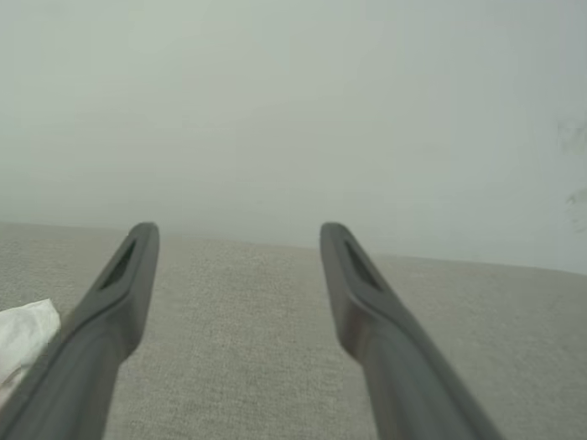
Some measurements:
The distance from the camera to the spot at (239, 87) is 55.8cm.
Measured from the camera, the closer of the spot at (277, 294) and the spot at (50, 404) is the spot at (50, 404).
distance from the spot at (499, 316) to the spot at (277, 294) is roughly 18.6cm
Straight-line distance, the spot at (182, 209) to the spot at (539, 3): 53.9cm.
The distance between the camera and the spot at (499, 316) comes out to 36.7cm.
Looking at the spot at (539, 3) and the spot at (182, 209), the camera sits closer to the spot at (539, 3).
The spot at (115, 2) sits 51.6cm from the camera.
